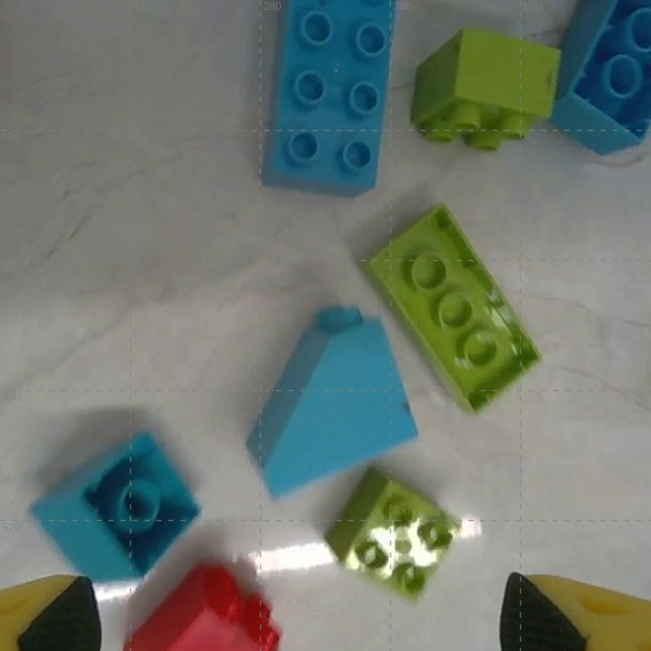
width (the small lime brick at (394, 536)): 3.6 centimetres
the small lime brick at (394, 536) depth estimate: 19.8 centimetres
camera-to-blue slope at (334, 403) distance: 17.5 centimetres
